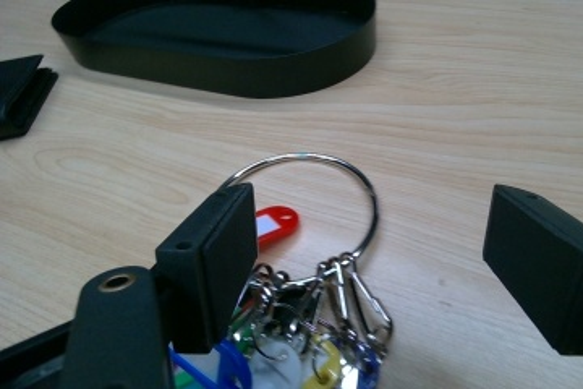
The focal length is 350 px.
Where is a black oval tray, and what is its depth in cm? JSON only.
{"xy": [272, 47], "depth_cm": 29.2}
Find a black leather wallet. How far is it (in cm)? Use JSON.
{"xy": [26, 81], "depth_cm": 25.6}
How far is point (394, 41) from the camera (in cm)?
29.0
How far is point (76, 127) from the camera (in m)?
0.238
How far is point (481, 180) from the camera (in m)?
0.181
